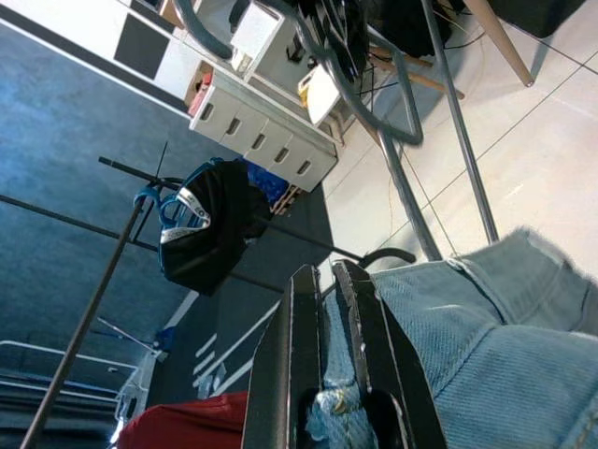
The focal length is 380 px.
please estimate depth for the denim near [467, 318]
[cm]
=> 12.1 cm
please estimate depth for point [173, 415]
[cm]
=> 59.0 cm
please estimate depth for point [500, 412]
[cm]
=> 10.1 cm
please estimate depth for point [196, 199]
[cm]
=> 95.5 cm
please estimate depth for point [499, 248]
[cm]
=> 19.3 cm
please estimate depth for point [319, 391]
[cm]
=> 6.4 cm
